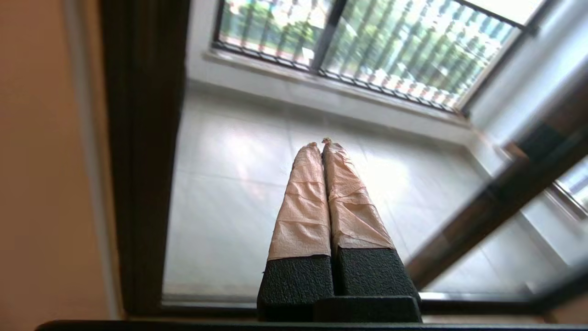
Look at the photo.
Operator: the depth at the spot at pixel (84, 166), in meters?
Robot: 0.459 m
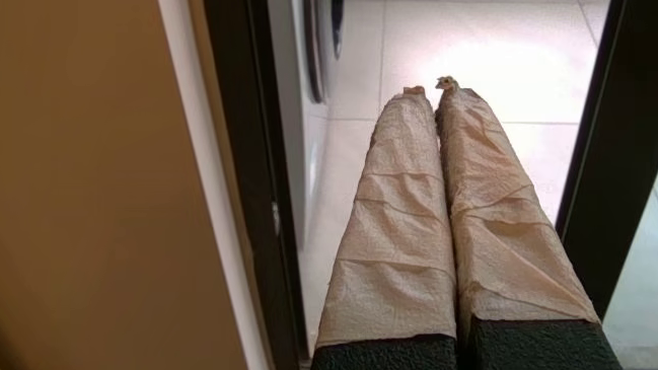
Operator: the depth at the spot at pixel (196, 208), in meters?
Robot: 0.656 m
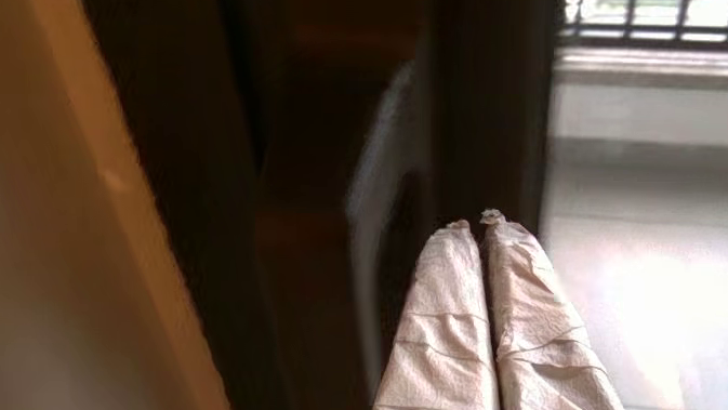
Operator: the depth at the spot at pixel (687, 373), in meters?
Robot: 1.408 m
